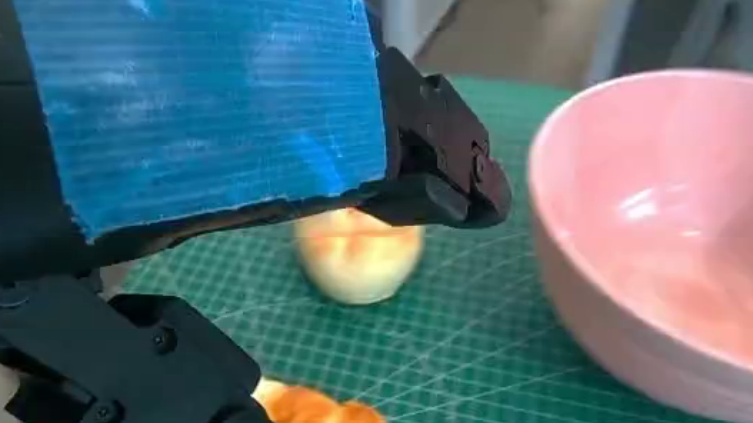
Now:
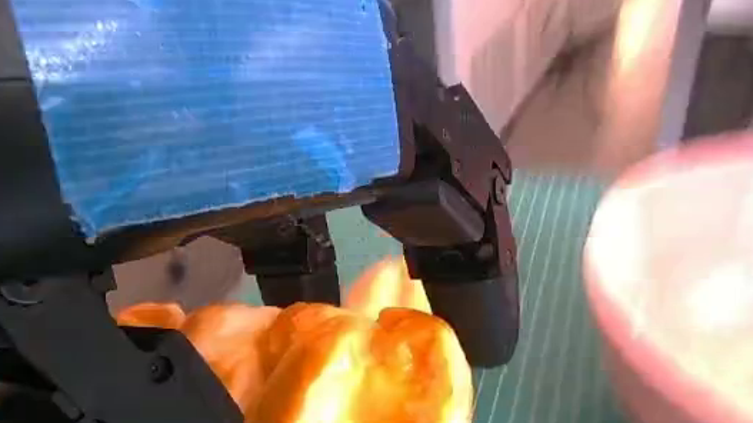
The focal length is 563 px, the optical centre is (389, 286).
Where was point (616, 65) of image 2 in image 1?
out of view
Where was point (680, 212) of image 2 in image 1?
[612, 125]
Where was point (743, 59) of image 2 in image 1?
out of view
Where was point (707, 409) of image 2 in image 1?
[617, 299]
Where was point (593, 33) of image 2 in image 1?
out of view
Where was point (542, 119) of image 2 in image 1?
[488, 2]
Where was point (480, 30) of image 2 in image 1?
out of view
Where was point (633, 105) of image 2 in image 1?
out of view
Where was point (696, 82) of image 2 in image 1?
out of view
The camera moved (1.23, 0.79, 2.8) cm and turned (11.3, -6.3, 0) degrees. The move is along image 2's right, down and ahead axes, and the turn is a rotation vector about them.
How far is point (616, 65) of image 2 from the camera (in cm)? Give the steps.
Match in image 1: out of view, so can't triangulate
Depth by eye ≈ 240.6 cm
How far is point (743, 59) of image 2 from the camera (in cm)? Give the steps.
Match in image 1: out of view, so can't triangulate
Depth by eye ≈ 114.6 cm
